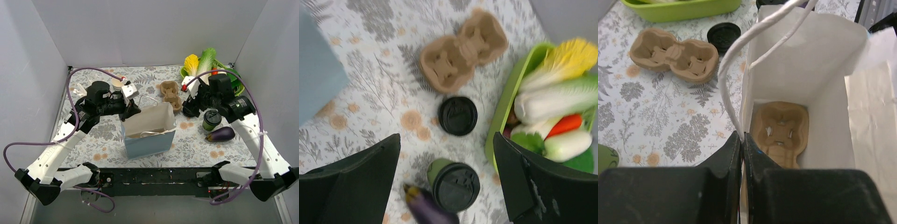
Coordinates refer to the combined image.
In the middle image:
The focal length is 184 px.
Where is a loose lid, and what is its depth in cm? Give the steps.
Location: (457, 115)
Opposite edges: (457, 96), (457, 135)
Apparent size = 135 - 96 = 39 px
Real size: about 8.8 cm
Depth = focal length * real size / apparent size = 184 * 8.8 / 39 = 41.5 cm
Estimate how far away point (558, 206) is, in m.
0.062
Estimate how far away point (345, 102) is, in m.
0.359
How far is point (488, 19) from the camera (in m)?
0.409
